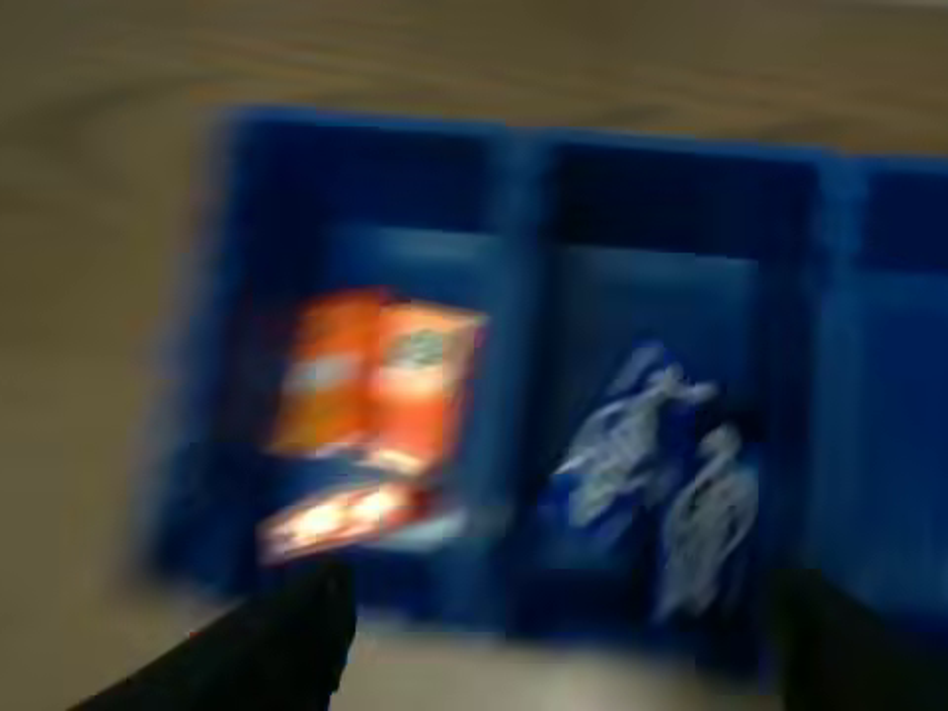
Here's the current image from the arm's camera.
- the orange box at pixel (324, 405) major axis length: 6.1 cm.
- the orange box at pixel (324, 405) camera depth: 23.9 cm.
